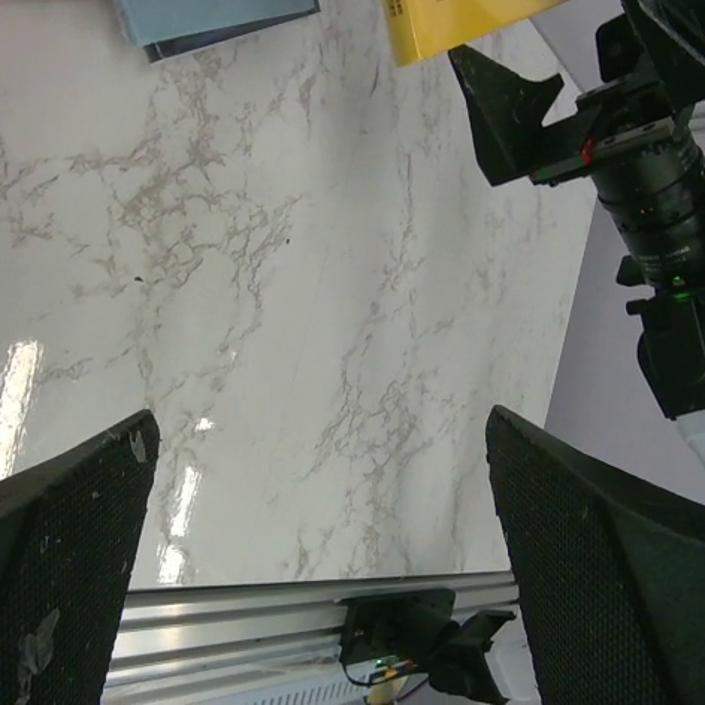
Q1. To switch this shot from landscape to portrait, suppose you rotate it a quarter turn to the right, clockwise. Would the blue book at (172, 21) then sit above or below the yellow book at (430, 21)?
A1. Above.

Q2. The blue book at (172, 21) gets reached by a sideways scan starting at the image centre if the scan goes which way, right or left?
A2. Left.

